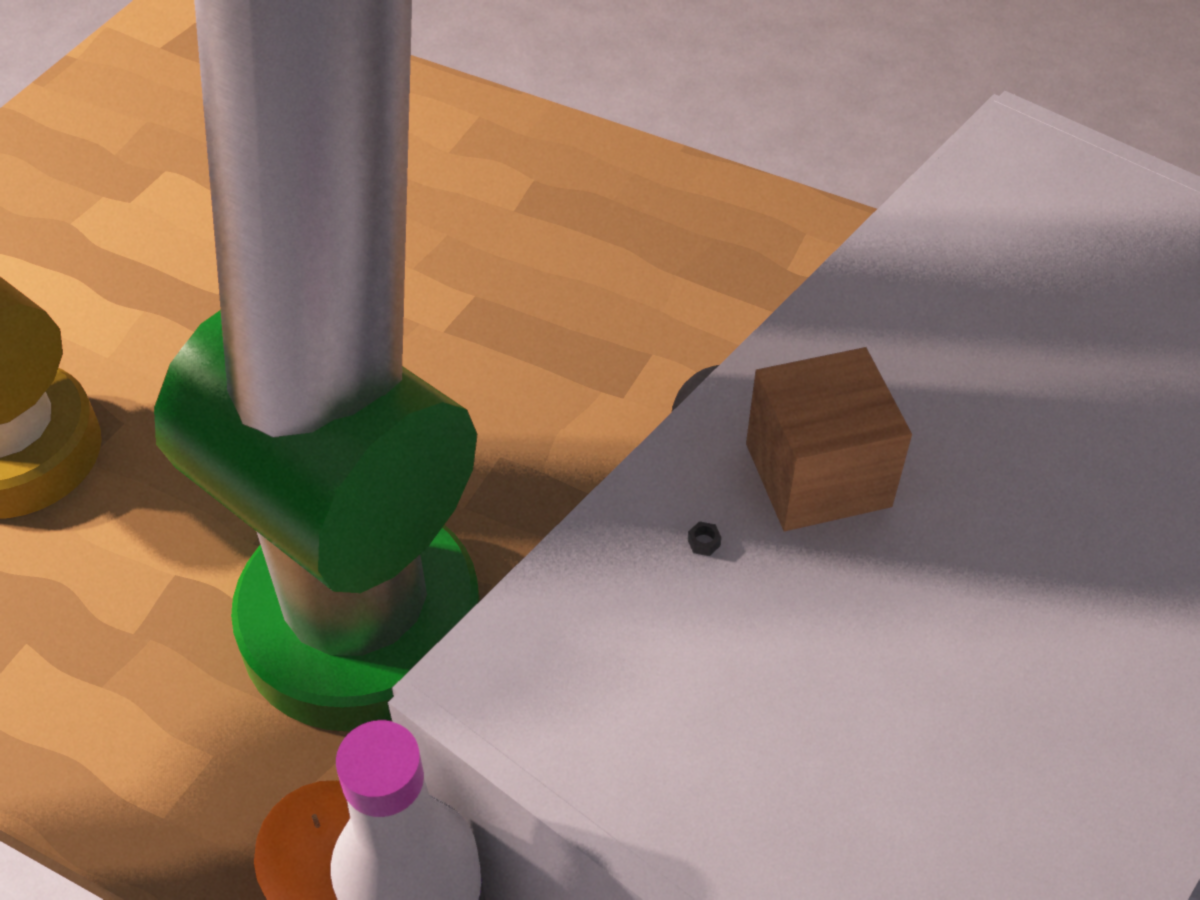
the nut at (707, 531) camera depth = 63 centimetres
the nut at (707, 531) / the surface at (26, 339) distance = 41 centimetres
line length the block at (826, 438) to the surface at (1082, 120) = 179 centimetres
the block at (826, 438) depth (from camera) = 60 centimetres
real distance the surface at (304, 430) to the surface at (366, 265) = 9 centimetres
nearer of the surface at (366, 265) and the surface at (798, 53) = the surface at (366, 265)
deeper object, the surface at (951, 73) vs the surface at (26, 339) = the surface at (951, 73)
